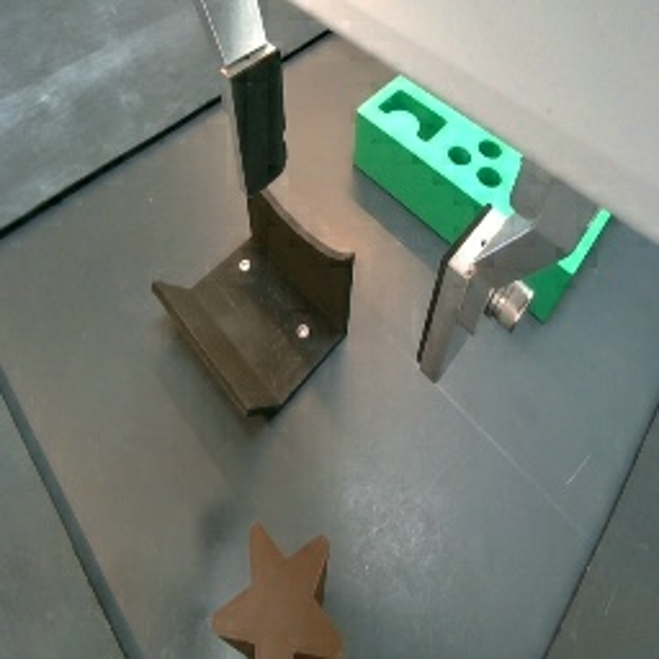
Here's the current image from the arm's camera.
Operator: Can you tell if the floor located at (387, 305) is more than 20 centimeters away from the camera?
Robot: Yes.
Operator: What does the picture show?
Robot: A robot gripper is above a dark grey surface with a black curved holder, a green block with holes and a brown star-shaped object.
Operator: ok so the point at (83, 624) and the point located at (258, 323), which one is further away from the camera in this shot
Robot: The point located at (258, 323).
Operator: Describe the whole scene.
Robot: Two metal gripper fingers with dark pads reach down over a dark grey surface. A black holder with a curved back wall and two screws sits near the middle, with a green block with cut-outs behind the right finger. A brown star-shaped object is at the bottom edge of the view.
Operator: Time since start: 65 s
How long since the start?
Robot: 65 seconds
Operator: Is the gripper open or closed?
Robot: It's open.
